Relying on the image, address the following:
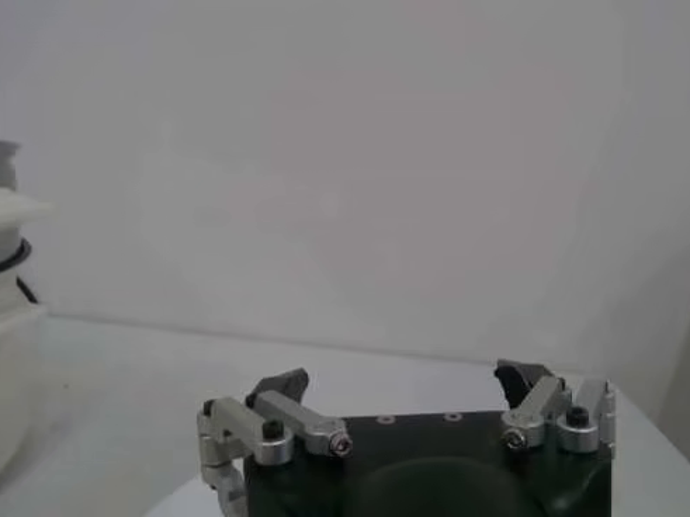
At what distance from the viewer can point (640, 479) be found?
35.3 cm

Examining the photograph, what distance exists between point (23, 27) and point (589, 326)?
2.415 feet

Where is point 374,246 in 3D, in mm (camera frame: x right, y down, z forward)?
(36, -14, 547)

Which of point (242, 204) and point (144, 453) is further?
point (242, 204)

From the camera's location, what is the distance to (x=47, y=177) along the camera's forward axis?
0.58 metres

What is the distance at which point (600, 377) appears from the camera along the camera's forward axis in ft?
1.76

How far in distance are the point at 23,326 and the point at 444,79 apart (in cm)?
42.9

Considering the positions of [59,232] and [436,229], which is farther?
[59,232]

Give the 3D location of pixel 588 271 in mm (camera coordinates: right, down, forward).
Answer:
(281, 15, 513)

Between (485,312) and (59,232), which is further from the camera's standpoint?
(59,232)

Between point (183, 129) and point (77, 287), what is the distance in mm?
251

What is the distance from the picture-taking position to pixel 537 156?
494 millimetres

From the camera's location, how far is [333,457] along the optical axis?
14.1 centimetres

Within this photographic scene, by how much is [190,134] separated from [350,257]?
0.767 ft

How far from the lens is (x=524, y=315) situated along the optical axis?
1.762 feet

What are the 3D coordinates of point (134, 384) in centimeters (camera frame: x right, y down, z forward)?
(-20.5, 12.3, 46.3)

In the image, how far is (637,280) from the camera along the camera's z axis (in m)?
0.51

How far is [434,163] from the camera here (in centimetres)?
51.4

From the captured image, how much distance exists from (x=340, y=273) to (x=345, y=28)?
270 millimetres

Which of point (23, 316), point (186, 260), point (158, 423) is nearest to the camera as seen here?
point (23, 316)

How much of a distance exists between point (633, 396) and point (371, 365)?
32.5cm

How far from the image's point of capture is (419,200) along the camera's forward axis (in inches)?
20.72

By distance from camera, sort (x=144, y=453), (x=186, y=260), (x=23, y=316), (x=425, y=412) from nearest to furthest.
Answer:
1. (x=23, y=316)
2. (x=144, y=453)
3. (x=425, y=412)
4. (x=186, y=260)
